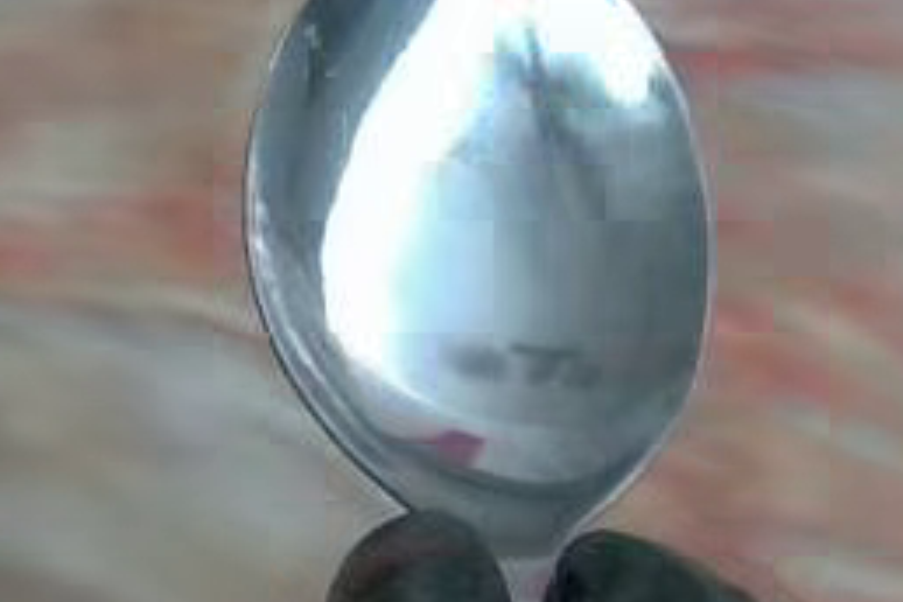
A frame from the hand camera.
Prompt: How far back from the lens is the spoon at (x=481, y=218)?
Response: about 12.3 cm

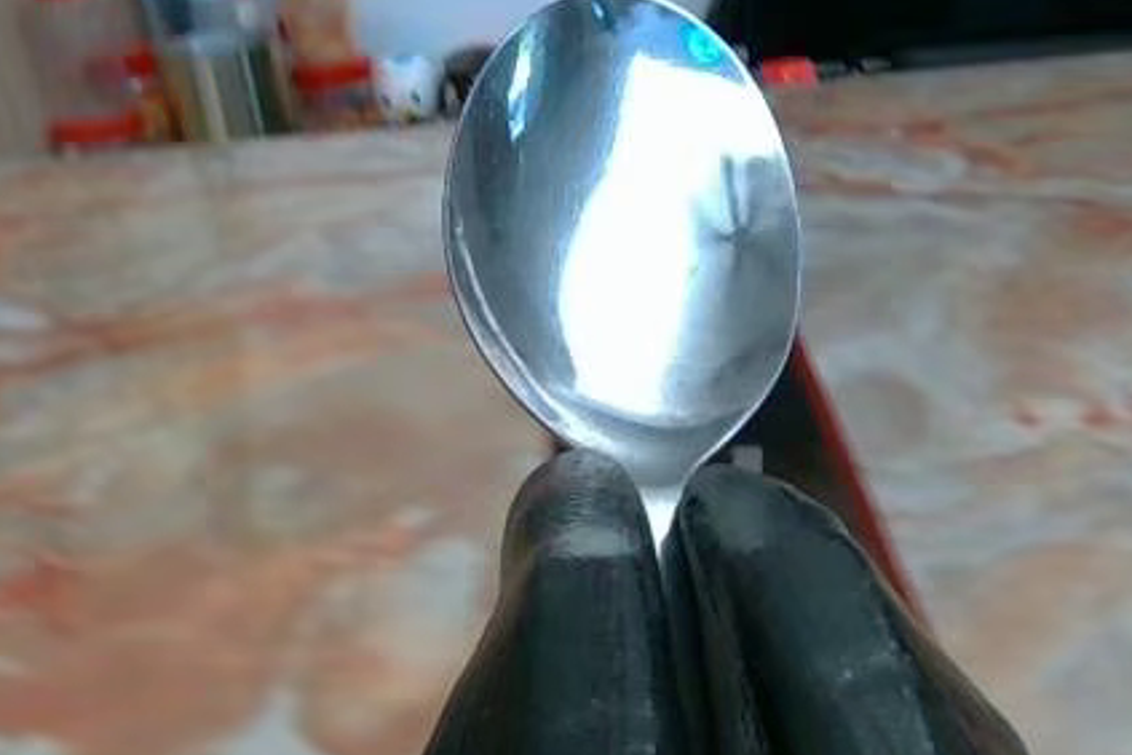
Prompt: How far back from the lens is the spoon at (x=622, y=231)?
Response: about 11.7 cm

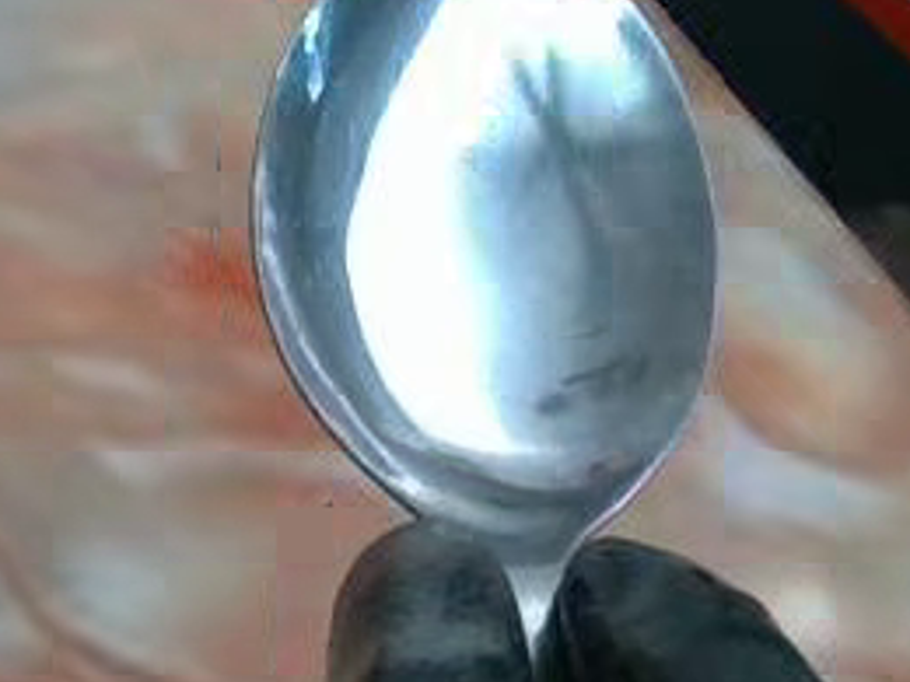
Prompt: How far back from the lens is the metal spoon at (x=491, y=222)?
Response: about 11.8 cm

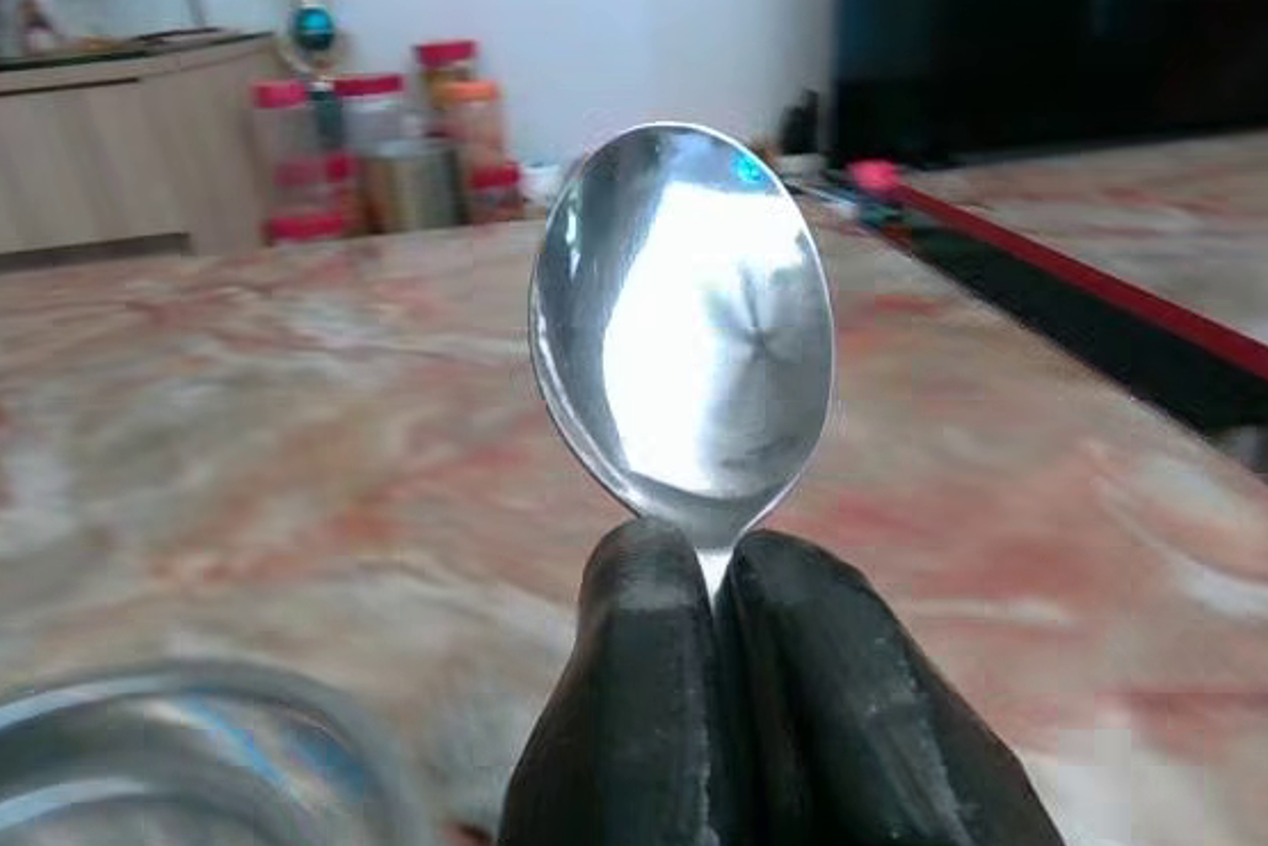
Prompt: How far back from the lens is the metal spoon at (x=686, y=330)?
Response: about 11.7 cm

